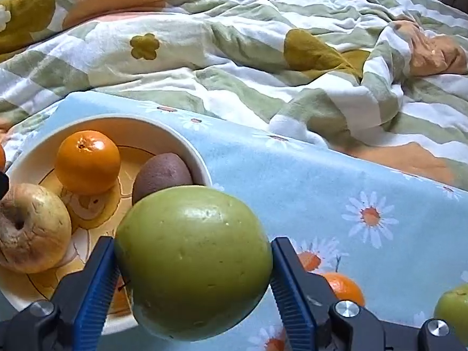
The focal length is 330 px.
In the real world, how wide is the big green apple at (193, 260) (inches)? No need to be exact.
roughly 2 inches
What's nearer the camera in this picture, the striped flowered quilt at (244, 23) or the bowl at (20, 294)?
I'd say the bowl.
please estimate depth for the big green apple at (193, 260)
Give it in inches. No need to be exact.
Estimated at 4 inches.
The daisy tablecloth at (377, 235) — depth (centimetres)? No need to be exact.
Its depth is about 25 centimetres.
